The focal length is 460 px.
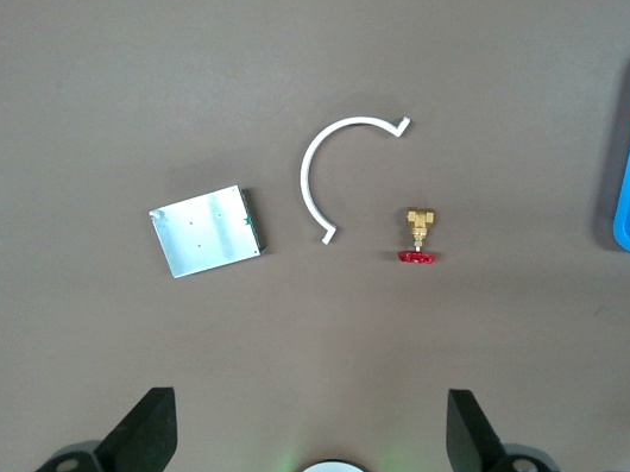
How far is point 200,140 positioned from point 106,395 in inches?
17.09

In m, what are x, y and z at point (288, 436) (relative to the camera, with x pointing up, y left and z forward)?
(-0.318, 0.042, 0.728)

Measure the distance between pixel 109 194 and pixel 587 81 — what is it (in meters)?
0.668

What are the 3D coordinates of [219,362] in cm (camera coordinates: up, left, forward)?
(-19.3, 14.6, 71.2)

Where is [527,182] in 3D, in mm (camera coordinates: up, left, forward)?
(72, -287, 608)

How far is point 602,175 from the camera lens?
1.952ft

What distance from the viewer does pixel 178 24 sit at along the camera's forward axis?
616 mm

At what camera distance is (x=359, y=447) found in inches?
28.29

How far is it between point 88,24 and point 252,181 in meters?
0.298

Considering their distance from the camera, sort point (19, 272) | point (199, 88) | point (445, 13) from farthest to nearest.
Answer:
point (19, 272) > point (199, 88) > point (445, 13)

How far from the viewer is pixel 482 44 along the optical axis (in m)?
0.579

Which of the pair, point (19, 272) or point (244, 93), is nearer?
point (244, 93)

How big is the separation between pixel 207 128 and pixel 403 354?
429 mm

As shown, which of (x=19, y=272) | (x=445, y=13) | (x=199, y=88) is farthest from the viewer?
(x=19, y=272)

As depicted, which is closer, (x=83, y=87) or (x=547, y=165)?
(x=547, y=165)

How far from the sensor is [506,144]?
0.601m

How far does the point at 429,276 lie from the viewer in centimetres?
64.9

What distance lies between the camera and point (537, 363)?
659 millimetres

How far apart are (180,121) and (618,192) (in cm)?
60.3

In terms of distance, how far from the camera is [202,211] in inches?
24.69

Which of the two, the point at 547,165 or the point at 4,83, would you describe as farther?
the point at 4,83

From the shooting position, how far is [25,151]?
0.675 metres

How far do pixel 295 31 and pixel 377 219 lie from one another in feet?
0.887
